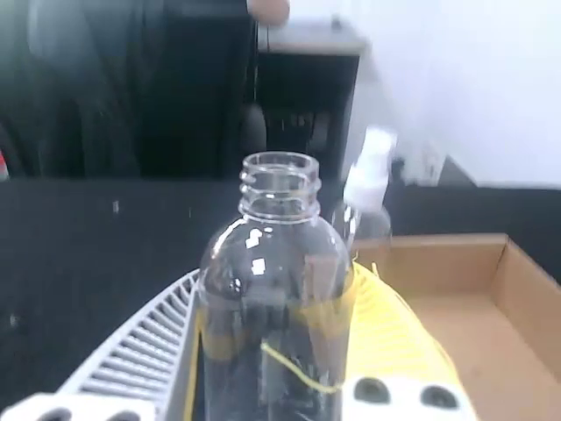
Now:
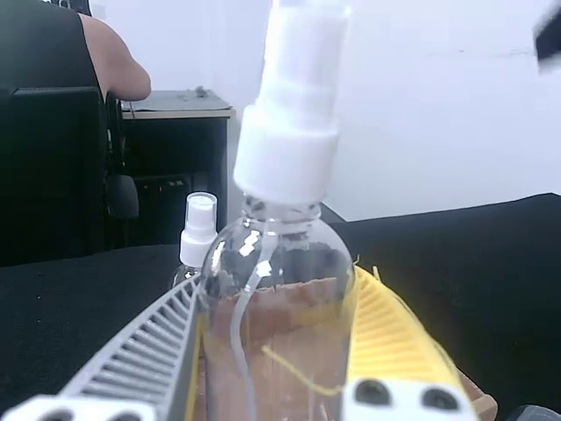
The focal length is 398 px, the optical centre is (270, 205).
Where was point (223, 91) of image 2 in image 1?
[360, 26]
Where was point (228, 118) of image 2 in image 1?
[359, 57]
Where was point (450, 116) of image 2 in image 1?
out of view
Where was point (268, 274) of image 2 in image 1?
moved
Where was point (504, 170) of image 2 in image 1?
out of view
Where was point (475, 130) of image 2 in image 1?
out of view
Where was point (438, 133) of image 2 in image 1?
out of view
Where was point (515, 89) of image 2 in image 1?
out of view
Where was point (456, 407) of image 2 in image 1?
on the gripper
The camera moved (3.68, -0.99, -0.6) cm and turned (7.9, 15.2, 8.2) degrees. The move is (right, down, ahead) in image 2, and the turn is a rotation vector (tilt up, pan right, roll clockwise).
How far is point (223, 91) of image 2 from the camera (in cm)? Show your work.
Same point in image 1: (360, 26)
Lens distortion: small
With the camera's turn undone = (360, 26) rotated by (-7.9, -15.2, -8.2) degrees = (231, 88)
Parallax in x = 231 - 223 = 8 px, too small to triangulate
Depth ~ 199.3 cm
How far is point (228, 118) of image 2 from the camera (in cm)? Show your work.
Same point in image 1: (359, 57)
Lens distortion: small
With the camera's turn undone = (359, 57) rotated by (-7.9, -15.2, -8.2) degrees = (234, 116)
Parallax in x = 234 - 228 = 6 px, too small to triangulate
Depth ~ 191.4 cm
